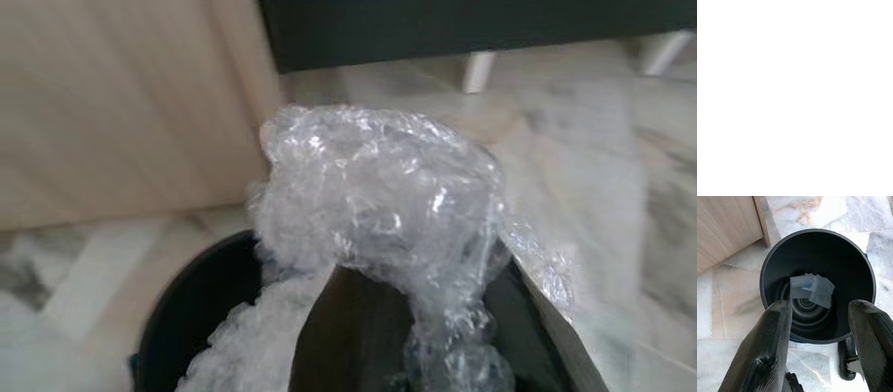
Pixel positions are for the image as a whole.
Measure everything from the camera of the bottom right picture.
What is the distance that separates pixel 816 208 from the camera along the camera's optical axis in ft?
2.465

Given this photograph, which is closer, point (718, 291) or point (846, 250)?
point (846, 250)

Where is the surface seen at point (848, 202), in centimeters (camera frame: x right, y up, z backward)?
(25.7, 44.0, -76.3)

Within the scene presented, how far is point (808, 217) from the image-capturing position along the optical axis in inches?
29.21

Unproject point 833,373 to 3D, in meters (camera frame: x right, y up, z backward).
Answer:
(0.146, -0.303, -0.616)

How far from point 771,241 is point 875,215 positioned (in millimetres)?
517

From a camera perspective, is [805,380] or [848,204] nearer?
[805,380]

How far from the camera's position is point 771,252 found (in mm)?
390

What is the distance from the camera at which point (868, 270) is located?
0.417 meters

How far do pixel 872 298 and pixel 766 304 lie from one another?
264mm

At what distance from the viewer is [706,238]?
17.91 inches

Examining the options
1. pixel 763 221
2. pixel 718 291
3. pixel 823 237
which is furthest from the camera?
pixel 718 291

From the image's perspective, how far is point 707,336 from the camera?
0.633 meters

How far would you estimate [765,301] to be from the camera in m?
0.374

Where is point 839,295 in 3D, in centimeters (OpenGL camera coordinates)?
(16.3, -0.5, -58.9)

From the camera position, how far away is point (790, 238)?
1.322 feet

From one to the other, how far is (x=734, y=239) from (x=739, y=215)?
0.102 m

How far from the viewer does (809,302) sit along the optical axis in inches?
24.51

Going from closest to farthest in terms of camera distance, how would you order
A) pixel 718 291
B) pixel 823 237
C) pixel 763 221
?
pixel 823 237, pixel 763 221, pixel 718 291

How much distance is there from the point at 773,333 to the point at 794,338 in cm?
35.5

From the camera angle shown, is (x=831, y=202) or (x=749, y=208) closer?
(x=749, y=208)

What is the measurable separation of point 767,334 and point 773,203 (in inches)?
31.70

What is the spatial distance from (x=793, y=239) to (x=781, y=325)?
37.9 cm
